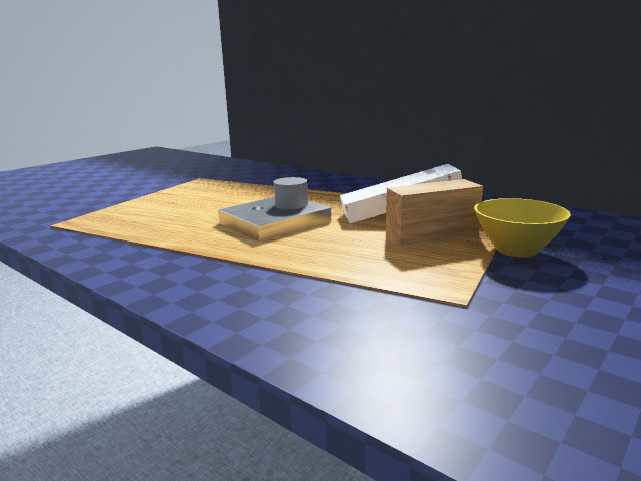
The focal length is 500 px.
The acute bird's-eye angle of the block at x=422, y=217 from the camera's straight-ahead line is 72 degrees.
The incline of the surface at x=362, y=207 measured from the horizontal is 90 degrees.
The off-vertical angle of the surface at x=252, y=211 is 87 degrees.
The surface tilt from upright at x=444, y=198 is 0 degrees.
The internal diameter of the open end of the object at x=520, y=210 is 8 cm.
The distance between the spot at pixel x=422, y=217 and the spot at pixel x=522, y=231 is 10 cm.
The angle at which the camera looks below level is 20 degrees.
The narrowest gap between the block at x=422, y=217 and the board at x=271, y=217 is 8 cm.
